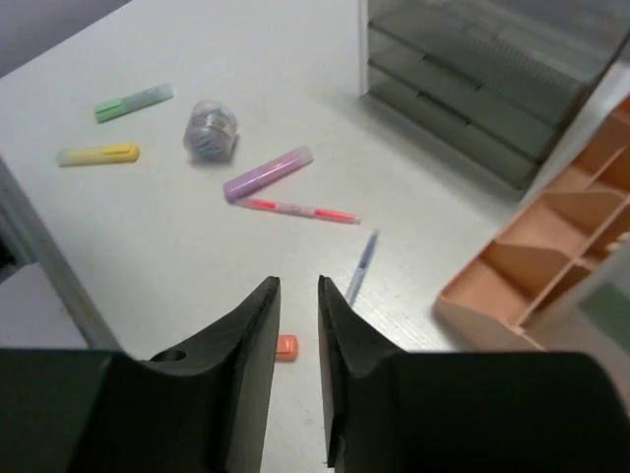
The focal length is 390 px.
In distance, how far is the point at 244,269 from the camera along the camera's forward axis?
1.419ft

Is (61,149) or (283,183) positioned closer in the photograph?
(283,183)

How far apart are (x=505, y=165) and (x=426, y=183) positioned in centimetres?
8.6

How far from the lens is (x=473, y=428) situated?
0.033 m

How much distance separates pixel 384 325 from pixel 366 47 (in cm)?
45.0

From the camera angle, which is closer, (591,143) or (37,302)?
(591,143)

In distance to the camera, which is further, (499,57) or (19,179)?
(19,179)

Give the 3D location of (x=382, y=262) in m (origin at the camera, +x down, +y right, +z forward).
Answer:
(0.022, 0.072, 0.416)

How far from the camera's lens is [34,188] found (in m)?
0.528

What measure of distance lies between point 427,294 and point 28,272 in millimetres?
469

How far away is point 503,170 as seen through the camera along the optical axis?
16.94 inches

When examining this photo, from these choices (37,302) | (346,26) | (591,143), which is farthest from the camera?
(346,26)

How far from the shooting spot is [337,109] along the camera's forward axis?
20.60 inches

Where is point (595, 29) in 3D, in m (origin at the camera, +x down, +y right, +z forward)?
(-0.167, 0.219, 0.299)

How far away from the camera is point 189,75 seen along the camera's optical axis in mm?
594

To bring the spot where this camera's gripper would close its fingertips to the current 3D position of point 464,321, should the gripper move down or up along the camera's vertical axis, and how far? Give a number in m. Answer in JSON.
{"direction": "down", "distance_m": 0.054}

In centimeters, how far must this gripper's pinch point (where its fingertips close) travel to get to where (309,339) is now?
25.2

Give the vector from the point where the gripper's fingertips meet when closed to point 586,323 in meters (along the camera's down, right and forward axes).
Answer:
(0.046, 0.215, 0.145)

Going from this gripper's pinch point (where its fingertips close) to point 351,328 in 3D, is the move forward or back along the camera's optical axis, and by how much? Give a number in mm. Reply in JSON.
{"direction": "back", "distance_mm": 55}

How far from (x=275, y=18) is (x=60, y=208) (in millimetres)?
441

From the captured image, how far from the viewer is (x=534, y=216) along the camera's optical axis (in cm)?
38.6

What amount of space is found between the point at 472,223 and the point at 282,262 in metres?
0.214

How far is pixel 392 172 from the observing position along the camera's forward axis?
0.466 meters

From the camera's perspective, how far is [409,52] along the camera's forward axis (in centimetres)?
41.7

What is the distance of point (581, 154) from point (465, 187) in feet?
0.391

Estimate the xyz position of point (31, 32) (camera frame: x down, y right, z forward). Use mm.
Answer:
(-371, -502, 674)

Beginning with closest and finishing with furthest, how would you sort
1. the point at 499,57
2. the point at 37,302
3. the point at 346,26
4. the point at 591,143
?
1. the point at 499,57
2. the point at 591,143
3. the point at 37,302
4. the point at 346,26
